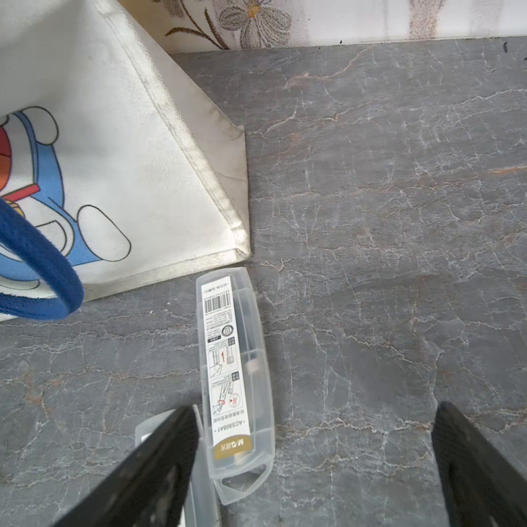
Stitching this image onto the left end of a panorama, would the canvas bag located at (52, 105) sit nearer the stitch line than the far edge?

no

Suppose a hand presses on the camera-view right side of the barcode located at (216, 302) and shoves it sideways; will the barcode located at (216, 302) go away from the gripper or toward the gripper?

away from the gripper

